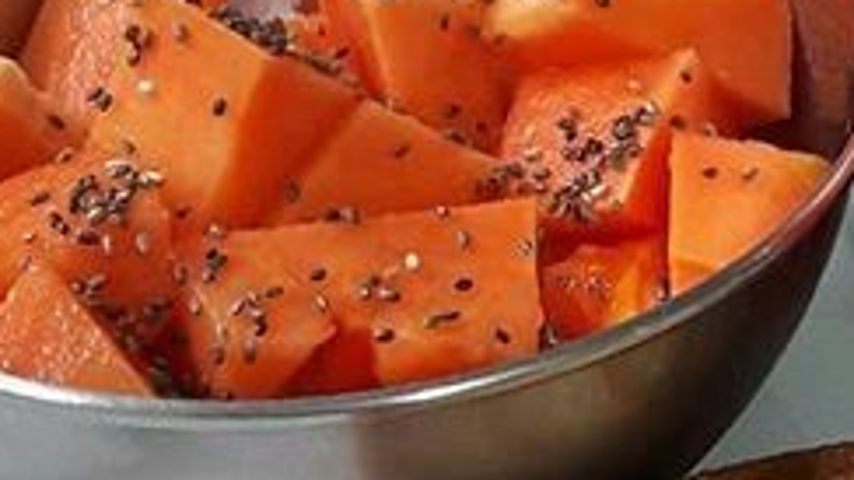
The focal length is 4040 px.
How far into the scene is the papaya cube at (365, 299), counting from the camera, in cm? About 38.1 cm.
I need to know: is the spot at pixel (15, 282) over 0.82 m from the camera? Nope.
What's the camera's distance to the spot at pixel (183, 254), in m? About 0.389 m.
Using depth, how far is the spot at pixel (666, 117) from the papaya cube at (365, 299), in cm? About 4.2 cm.
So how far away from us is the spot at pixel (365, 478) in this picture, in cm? About 36.9 cm.
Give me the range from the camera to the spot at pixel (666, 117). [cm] About 40.7 cm.
